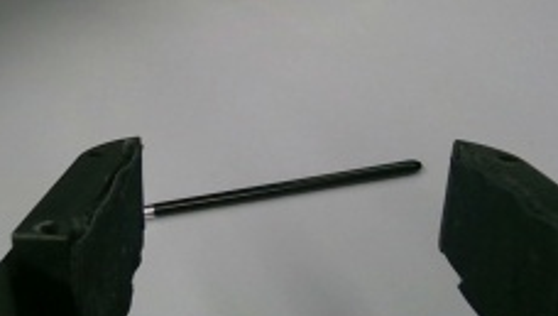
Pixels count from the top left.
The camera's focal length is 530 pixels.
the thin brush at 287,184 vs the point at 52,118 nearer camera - The thin brush at 287,184
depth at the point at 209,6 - 32.3 cm
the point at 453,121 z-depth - 24.2 cm
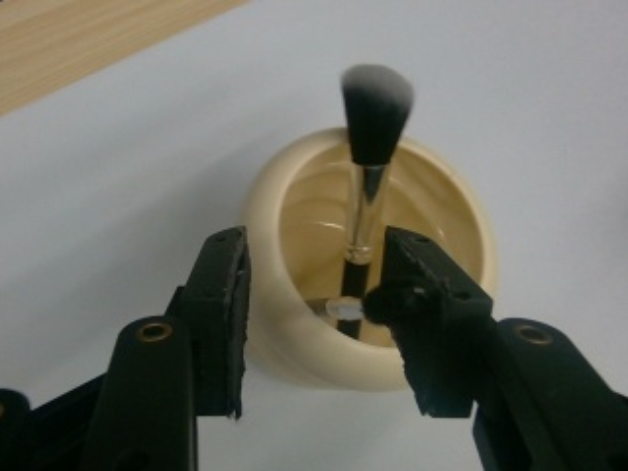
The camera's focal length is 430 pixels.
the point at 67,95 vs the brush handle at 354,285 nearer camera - The brush handle at 354,285
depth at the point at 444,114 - 31.2 cm
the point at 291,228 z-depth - 23.5 cm
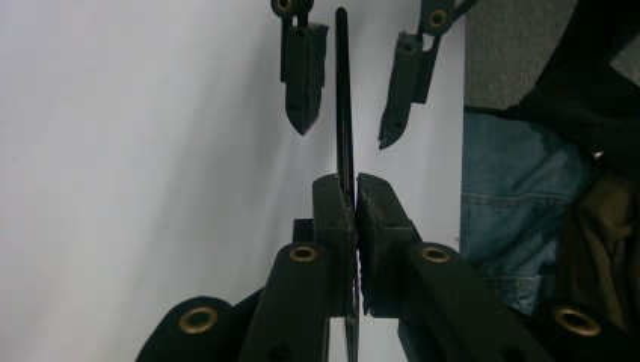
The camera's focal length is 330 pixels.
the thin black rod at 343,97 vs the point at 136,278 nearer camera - The thin black rod at 343,97
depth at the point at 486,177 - 31.0 cm
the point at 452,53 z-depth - 24.4 cm
